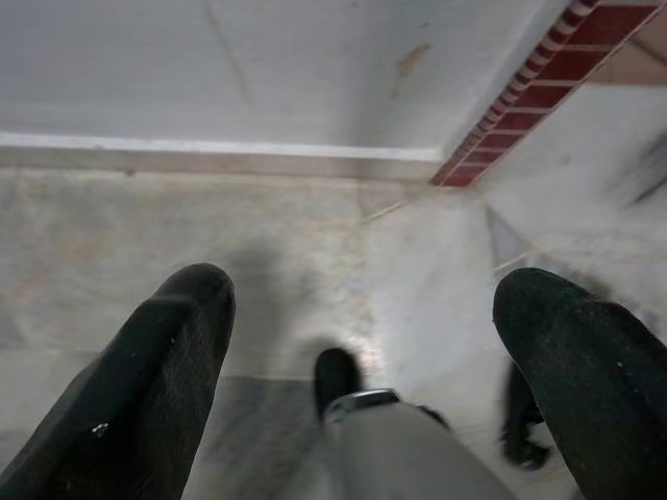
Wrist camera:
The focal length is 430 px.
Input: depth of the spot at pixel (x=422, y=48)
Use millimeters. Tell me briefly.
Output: The depth of the spot at pixel (x=422, y=48) is 389 mm.
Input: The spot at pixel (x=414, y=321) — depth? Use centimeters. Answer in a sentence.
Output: The spot at pixel (x=414, y=321) lies at roughly 66.9 cm from the camera.
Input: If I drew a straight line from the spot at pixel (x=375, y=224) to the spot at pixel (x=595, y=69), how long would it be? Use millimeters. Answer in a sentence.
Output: A string stretched from the spot at pixel (x=375, y=224) to the spot at pixel (x=595, y=69) would measure 381 mm.
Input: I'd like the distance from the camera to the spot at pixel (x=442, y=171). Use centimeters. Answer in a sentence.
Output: Looking through the camera, the spot at pixel (x=442, y=171) is about 65.6 cm away.
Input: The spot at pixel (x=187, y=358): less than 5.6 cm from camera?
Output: No
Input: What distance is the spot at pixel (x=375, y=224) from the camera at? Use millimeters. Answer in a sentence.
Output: The camera is separated from the spot at pixel (x=375, y=224) by 694 mm.
